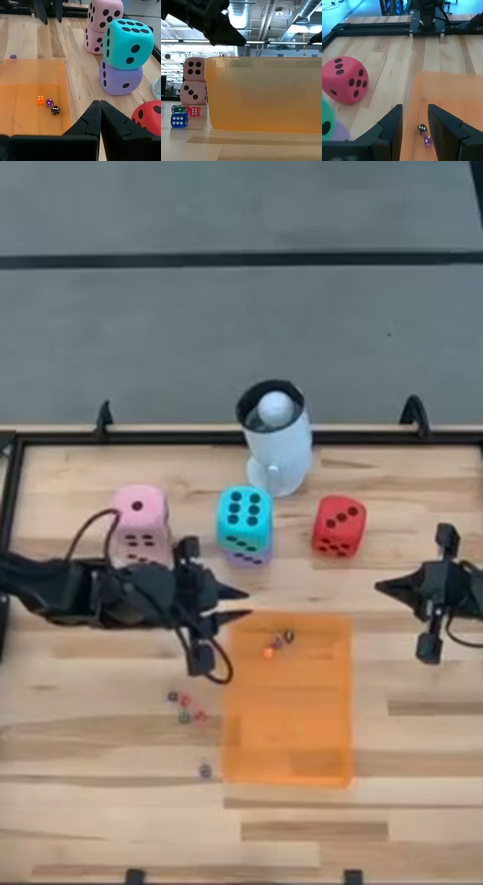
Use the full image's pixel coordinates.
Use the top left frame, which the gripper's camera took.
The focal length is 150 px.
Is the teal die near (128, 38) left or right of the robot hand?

right

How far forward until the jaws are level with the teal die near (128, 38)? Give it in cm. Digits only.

17

